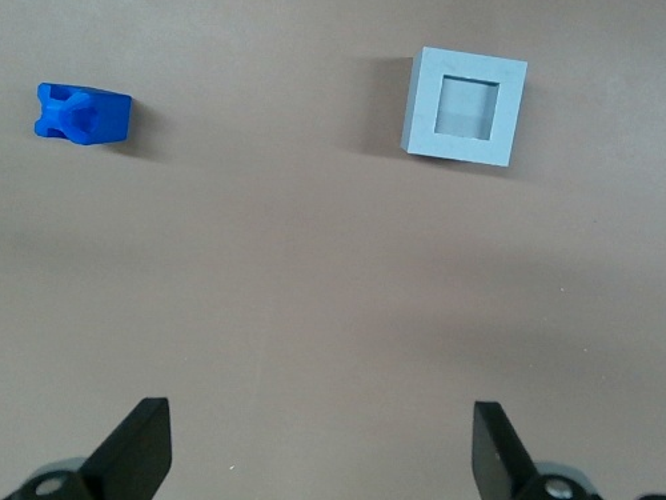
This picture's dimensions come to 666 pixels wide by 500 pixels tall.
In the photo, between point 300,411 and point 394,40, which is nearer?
point 394,40

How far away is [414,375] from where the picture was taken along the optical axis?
581 mm

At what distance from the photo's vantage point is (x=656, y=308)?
553 millimetres

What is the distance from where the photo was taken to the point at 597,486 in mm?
610

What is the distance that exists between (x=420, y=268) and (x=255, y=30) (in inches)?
11.56

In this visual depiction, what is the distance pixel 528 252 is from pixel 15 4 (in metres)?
0.567

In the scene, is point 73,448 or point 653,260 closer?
point 653,260

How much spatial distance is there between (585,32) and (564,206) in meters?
0.175

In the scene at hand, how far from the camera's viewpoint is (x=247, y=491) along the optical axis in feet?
2.050

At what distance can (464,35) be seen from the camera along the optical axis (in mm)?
486

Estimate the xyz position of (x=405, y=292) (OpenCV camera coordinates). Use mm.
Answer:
(79, 46, 556)

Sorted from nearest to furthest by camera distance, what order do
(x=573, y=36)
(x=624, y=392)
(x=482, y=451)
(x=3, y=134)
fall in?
(x=482, y=451) → (x=573, y=36) → (x=3, y=134) → (x=624, y=392)

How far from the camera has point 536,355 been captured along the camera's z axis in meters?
0.570

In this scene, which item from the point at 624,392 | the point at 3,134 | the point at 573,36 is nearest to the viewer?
the point at 573,36

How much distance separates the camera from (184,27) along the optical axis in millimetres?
492

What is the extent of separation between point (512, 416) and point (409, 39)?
1.419 feet

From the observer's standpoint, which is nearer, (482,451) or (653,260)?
(482,451)

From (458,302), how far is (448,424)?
0.150 m

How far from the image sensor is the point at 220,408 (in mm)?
597

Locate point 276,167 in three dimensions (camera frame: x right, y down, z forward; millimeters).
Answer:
(-57, -85, 525)

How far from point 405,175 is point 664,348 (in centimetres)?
35.8

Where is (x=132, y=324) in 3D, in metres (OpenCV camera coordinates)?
(-0.217, 0.080, 0.573)

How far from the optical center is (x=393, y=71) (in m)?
0.497
